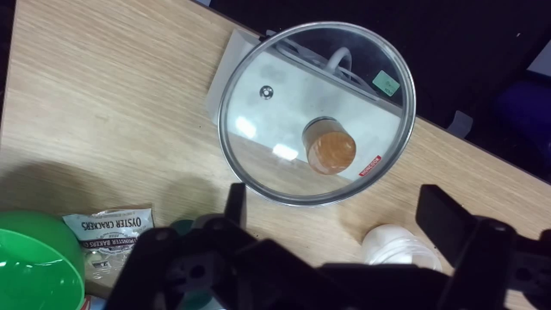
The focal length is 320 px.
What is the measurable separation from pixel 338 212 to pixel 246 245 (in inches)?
13.46

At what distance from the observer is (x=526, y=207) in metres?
0.462

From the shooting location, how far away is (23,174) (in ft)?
1.136

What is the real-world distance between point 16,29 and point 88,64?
0.060 meters

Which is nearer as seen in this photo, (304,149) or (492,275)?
(492,275)

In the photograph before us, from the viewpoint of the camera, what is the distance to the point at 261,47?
0.823 ft

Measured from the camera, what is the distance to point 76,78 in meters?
0.304

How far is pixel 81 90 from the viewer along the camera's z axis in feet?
1.016

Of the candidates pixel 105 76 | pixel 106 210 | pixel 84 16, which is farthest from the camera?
pixel 106 210

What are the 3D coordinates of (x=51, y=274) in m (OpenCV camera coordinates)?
(-0.281, 0.148, 0.396)

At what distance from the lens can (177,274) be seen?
0.106 m

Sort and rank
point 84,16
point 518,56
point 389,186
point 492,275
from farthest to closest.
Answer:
point 518,56 > point 389,186 > point 84,16 > point 492,275

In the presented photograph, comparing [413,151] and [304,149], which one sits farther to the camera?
[413,151]

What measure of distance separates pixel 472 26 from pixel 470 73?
0.169 m

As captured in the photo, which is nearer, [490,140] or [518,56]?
[518,56]

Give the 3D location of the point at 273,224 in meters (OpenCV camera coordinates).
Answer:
(-0.004, 0.090, 0.422)

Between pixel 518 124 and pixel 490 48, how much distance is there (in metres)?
0.295

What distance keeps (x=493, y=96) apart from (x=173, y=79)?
51.83 inches

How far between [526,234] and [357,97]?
16.32 inches

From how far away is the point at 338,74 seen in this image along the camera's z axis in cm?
29.1

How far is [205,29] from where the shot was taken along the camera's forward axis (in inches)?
11.71

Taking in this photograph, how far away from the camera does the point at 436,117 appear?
48.85 inches

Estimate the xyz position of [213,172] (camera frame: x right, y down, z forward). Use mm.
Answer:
(-74, 19, 373)
